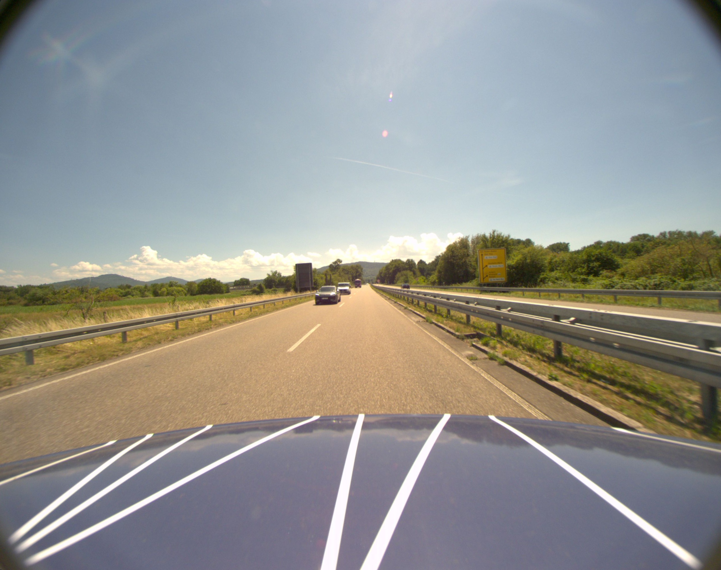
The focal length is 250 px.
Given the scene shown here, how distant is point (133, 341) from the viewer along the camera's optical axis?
918cm

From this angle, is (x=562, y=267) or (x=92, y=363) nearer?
(x=92, y=363)

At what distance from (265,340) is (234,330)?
303 centimetres

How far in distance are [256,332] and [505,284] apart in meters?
31.8

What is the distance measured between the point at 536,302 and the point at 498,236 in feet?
72.3

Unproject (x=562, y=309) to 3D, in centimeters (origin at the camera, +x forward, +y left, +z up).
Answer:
(1390, -1104, -118)

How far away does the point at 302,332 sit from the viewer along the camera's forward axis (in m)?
9.04

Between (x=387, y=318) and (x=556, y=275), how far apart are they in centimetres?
2428

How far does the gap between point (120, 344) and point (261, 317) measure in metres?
6.35

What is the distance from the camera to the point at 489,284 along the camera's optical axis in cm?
3050

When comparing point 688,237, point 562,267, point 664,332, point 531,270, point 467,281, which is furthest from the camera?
point 467,281

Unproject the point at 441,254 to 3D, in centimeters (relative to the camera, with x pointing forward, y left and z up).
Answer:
(5058, -1593, 671)

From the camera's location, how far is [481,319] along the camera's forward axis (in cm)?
674

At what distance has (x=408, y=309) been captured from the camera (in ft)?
53.2

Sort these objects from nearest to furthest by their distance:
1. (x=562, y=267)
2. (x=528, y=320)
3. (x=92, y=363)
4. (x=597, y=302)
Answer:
(x=528, y=320) → (x=92, y=363) → (x=597, y=302) → (x=562, y=267)

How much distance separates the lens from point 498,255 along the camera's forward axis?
3041cm

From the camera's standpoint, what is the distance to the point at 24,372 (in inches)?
201

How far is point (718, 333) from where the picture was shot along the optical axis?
23.4 feet

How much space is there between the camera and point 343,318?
1236 cm

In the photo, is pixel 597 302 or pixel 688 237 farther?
pixel 688 237

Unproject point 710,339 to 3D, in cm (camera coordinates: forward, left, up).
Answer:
(650, -897, -134)

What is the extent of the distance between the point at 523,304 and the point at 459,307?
10.7 m

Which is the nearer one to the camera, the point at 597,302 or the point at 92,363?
the point at 92,363
